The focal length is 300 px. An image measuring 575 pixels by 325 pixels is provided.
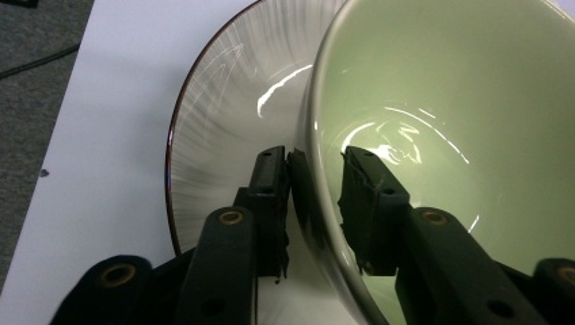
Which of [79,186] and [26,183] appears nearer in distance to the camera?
[79,186]

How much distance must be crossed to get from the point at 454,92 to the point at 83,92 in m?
0.156

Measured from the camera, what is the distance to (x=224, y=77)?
11.1 cm

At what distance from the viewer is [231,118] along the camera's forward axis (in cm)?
11.7

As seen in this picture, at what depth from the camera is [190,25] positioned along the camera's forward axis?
139 millimetres

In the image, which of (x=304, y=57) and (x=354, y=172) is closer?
(x=354, y=172)

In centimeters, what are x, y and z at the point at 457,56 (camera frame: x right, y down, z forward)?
(6.9, -4.3, 11.8)

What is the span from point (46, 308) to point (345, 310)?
0.104 m

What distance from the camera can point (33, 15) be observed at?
2.432 ft

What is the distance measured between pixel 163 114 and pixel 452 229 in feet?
0.369

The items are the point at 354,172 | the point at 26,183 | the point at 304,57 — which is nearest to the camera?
the point at 354,172

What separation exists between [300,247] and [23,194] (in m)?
0.781

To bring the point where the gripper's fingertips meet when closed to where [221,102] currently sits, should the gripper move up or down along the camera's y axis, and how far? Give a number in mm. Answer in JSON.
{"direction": "up", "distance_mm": 31}

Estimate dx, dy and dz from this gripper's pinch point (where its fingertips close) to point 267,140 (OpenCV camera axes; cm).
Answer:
(-1.8, -1.7, 1.2)

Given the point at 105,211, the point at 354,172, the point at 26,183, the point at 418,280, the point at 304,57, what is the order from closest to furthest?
the point at 418,280 < the point at 354,172 < the point at 105,211 < the point at 304,57 < the point at 26,183

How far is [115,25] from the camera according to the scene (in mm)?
128

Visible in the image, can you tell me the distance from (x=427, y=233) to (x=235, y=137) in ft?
0.263

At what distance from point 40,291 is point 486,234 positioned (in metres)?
0.175

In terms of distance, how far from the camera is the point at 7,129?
659mm

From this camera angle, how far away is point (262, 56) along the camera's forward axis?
4.89 inches

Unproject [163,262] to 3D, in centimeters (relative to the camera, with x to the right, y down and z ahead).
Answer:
(-4.6, 3.7, 10.8)

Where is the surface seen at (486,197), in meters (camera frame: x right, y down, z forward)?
(0.091, 0.016, 0.134)

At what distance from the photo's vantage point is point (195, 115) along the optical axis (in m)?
0.102

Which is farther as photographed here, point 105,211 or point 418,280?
point 105,211

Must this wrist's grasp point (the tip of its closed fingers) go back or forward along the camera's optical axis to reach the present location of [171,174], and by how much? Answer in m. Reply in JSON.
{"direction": "back", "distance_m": 0.022}

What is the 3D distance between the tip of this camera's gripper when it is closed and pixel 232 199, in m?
0.031

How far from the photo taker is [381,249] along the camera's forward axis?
2.84 inches
